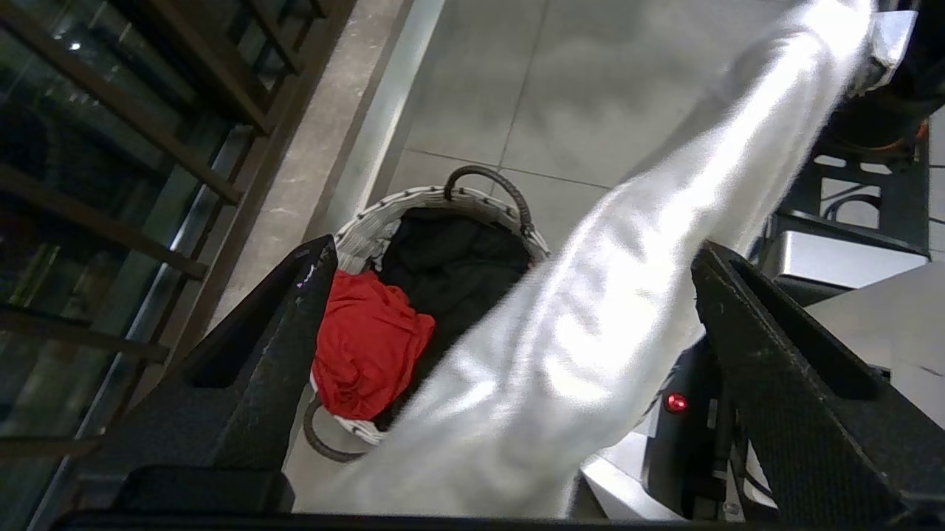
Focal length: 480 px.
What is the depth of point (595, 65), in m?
1.152
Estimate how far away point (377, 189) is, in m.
1.069
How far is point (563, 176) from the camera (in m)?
1.070
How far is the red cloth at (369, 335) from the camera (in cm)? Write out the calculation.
Real size ≈ 19.4 cm
Edges: (332, 414), (393, 285)
Apparent size = √((393 - 332)² + (414 - 285)²) = 143 px
Distance from the camera = focal length · real size / apparent size = 480 · 19.4 / 143 = 65.1 cm
